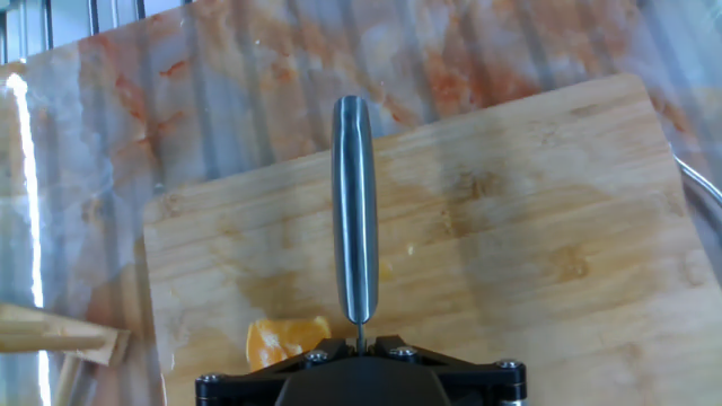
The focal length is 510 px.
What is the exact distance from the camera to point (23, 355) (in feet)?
1.136

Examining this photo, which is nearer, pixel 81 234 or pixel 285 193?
pixel 285 193

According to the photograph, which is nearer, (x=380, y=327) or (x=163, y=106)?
(x=380, y=327)

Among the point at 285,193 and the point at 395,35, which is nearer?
the point at 285,193

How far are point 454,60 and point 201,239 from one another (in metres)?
0.210

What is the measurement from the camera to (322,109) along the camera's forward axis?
0.360 metres

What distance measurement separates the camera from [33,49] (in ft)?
1.336

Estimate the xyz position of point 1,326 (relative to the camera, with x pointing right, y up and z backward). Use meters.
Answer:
(-0.221, -0.070, -0.309)

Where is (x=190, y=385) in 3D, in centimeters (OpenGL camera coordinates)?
(-10.6, -10.6, -30.9)

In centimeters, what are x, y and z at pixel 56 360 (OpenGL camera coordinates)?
(-20.6, -10.0, -34.2)

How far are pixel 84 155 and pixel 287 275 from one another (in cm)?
18.8

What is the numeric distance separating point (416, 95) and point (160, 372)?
0.821 ft

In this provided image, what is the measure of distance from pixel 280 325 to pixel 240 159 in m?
0.125

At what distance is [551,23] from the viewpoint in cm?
35.3

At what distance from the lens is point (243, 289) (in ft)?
1.046

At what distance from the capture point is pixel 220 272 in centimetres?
32.3

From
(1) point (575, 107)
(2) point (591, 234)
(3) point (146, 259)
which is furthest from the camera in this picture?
(3) point (146, 259)

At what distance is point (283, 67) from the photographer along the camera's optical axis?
372 millimetres

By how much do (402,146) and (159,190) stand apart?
174 mm

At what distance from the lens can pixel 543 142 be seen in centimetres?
31.6

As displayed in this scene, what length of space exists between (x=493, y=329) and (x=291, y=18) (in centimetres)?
26.2

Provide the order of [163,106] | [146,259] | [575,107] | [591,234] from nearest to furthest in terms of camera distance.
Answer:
1. [591,234]
2. [575,107]
3. [146,259]
4. [163,106]

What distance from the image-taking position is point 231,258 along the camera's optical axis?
0.325 metres
